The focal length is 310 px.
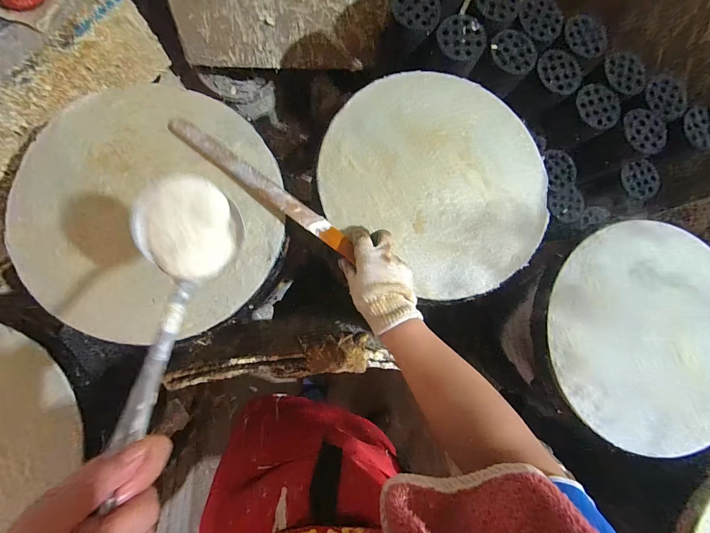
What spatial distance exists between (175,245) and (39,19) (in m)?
0.55

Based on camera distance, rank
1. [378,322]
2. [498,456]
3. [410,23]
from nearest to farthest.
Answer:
[498,456] < [378,322] < [410,23]

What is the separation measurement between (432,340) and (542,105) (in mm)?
613

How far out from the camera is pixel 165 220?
0.28 m

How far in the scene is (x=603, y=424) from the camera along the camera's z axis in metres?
0.51

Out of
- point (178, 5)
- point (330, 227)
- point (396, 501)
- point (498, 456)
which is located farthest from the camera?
point (178, 5)

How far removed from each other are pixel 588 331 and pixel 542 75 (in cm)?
51.9

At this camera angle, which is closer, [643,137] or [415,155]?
[415,155]

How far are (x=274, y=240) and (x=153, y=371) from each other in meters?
0.27

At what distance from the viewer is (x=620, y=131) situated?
66.4 cm

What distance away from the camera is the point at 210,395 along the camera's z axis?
124.4 cm

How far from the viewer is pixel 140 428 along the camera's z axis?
220 mm

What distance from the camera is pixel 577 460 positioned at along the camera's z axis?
0.71m

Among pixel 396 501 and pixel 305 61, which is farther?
pixel 305 61

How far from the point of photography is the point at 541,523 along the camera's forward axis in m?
0.19

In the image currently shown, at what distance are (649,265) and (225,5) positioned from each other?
1143 mm

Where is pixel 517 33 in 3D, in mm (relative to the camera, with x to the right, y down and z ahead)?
(335, -480, 646)

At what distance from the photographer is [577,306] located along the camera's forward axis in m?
0.52

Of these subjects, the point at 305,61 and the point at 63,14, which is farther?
the point at 305,61

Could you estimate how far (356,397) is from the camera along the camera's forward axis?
1248 millimetres

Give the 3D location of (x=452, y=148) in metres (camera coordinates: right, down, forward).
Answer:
(0.161, -0.195, 0.517)

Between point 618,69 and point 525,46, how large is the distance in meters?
0.20

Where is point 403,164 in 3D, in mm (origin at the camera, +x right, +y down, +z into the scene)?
(78, -165, 505)
